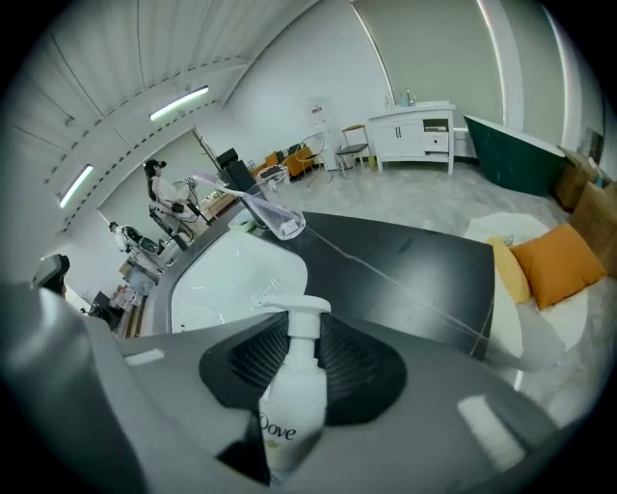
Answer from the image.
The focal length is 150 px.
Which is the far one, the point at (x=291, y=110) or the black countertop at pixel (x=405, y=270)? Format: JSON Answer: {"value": "point at (x=291, y=110)"}
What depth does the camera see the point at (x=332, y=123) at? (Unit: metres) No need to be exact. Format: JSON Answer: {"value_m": 2.0}
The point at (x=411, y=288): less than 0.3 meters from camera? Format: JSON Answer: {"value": true}
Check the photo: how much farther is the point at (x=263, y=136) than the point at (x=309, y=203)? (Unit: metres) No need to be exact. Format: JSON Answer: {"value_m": 1.2}
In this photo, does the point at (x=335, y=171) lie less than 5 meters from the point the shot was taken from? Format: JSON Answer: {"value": true}
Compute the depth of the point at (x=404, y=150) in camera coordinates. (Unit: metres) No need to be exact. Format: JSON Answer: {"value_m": 1.4}
